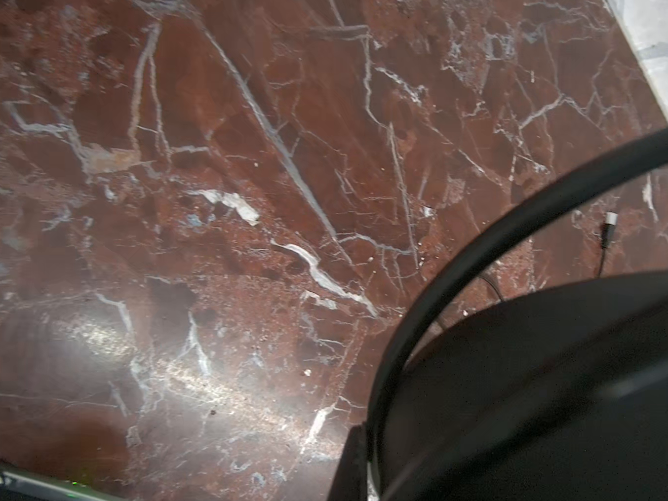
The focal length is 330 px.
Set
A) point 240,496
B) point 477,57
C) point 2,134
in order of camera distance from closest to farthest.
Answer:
point 2,134, point 240,496, point 477,57

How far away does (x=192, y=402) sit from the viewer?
30.1 cm

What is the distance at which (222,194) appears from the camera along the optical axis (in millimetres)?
291

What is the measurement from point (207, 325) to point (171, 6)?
0.230 meters

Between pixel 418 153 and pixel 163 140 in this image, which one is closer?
pixel 163 140

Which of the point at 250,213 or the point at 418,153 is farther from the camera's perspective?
the point at 418,153

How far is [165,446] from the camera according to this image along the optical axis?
0.299 m

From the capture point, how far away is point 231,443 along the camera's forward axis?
0.314 m

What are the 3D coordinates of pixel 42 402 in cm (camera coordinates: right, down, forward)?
(-21.0, 10.4, 27.3)

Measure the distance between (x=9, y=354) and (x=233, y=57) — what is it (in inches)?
10.19

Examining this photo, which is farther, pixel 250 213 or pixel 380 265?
pixel 380 265

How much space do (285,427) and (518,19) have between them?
47.7cm

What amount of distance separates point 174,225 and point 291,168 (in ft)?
0.337

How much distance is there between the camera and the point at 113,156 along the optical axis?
26.9 centimetres

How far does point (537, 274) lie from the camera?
1.319ft

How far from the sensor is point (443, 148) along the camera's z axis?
34.4 centimetres

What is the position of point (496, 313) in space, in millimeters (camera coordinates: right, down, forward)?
(34, 12, 65)

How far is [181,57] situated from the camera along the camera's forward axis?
273mm

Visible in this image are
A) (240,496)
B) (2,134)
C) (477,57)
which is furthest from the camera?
(477,57)

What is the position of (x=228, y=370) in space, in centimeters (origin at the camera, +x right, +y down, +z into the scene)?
(-9.0, 9.9, 30.7)

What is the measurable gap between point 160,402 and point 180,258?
11.3 cm

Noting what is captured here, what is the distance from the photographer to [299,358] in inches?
12.72

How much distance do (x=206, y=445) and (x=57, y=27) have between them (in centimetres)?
31.4
